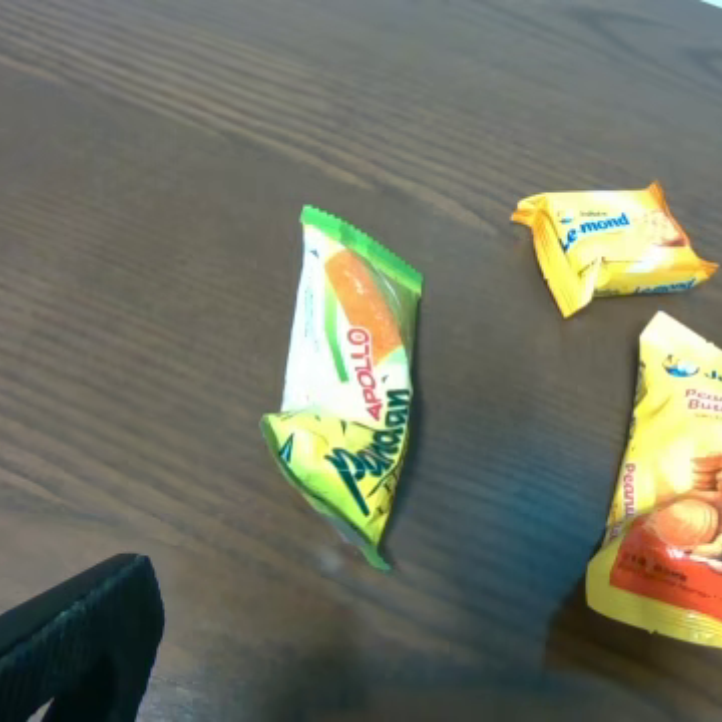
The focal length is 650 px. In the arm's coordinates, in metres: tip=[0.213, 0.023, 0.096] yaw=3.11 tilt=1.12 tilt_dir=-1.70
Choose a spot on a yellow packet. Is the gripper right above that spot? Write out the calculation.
Yellow packet: pixel (674, 570)
Going straight down, the gripper lands at: (369, 714)
Offset right in the image ≈ 0.087 m
Offset up in the image ≈ 0.039 m
Image right, in the arm's axes = (cos(yaw), sin(yaw)) = (cos(3.11), sin(3.11)) = (-1.000, 0.032)
Image up, in the arm's axes = (-sin(yaw), cos(yaw)) = (-0.032, -1.000)
Move = offset right × image right + offset up × image up = 0.087 × (-1.000, 0.032) + 0.039 × (-0.032, -1.000) = (-0.088, -0.036) m
New position = tip + move = (0.213, 0.023) + (-0.088, -0.036) = (0.125, -0.013) m
Distance to move = √((-0.088)² + (-0.036)²) = 0.095 m
Lined up (within 0.02 m)? 0.095 ≥ 0.02, so no
